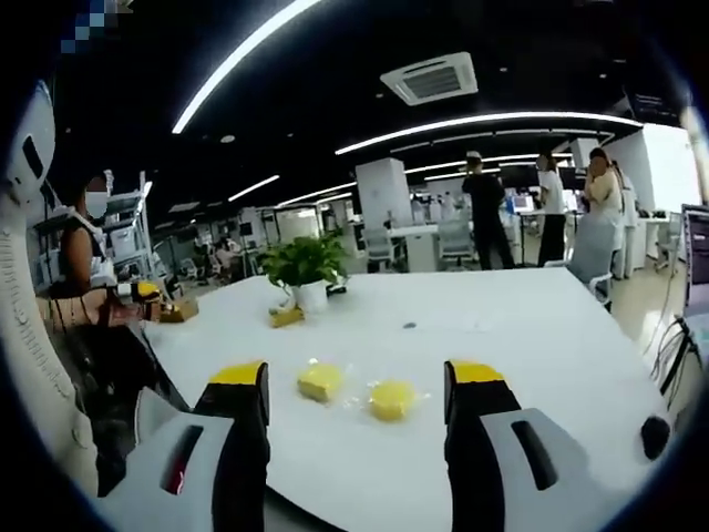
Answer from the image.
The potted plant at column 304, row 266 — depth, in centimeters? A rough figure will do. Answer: 86 centimeters
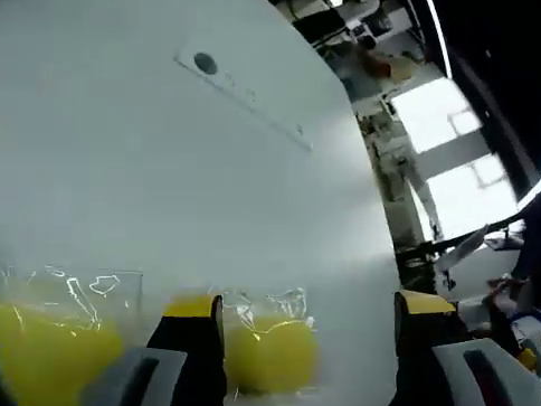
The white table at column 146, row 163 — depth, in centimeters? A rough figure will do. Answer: 18 centimeters
